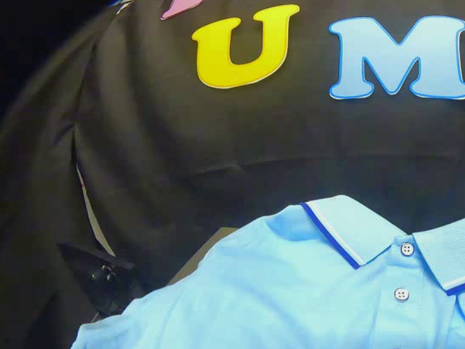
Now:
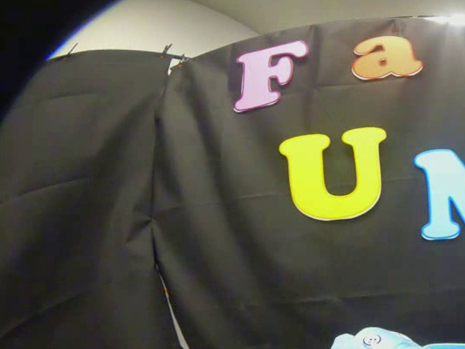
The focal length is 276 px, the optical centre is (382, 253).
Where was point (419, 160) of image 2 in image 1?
[334, 27]
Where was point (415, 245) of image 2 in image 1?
[323, 106]
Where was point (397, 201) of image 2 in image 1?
[306, 65]
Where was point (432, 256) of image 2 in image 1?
[342, 118]
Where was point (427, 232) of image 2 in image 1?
[336, 91]
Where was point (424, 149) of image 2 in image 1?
[342, 18]
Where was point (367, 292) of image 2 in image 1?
[267, 160]
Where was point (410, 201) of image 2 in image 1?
[320, 64]
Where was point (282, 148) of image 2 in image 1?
[194, 35]
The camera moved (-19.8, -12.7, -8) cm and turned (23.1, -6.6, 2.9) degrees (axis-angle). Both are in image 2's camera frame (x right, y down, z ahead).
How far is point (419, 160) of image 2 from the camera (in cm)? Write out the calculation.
Same point in image 1: (334, 27)
Lens distortion: too large to triangulate
Estimated depth ≈ 77.1 cm
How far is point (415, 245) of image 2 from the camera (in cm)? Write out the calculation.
Same point in image 1: (323, 106)
Lens distortion: too large to triangulate
Estimated depth ≈ 82.6 cm
